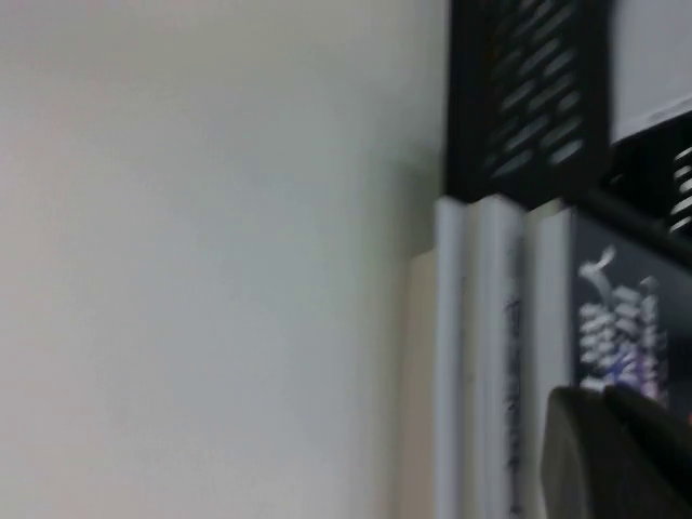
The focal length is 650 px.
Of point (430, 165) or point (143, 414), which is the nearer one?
point (143, 414)

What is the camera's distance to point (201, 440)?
269 mm

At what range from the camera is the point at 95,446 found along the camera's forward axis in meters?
0.241

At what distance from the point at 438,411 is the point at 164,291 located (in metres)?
0.134

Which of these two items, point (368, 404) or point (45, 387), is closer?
point (45, 387)

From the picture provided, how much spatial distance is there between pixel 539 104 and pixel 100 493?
0.279m

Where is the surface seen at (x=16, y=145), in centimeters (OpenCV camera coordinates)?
(-12.0, -4.6, 24.4)

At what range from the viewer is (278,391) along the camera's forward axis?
30.0 cm

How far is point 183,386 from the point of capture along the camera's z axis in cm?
26.9

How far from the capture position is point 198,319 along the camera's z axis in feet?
0.921

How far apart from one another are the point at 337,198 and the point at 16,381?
0.181m

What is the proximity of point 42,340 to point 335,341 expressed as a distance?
0.139 metres

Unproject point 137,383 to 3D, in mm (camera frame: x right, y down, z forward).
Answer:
(-80, 45, 257)

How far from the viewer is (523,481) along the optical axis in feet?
0.973

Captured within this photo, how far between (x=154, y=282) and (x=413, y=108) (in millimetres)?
208

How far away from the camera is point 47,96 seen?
25.5 cm

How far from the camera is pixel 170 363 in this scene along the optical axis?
26.7 centimetres

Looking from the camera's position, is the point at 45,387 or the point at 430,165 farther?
the point at 430,165

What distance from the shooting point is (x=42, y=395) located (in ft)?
0.765

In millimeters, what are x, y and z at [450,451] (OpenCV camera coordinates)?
(49, 83, 298)

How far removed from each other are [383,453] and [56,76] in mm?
229
